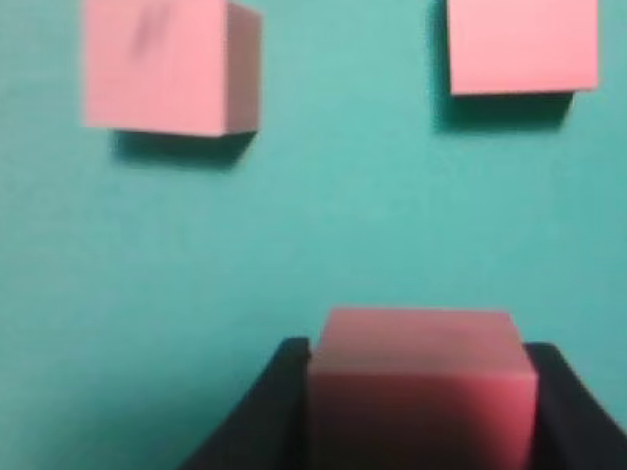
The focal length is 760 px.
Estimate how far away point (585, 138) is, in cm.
19.5
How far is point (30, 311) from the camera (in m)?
0.22
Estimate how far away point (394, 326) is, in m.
0.11
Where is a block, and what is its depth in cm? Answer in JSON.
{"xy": [422, 396], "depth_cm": 9.5}
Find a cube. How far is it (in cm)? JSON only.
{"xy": [171, 55], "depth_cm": 16.7}
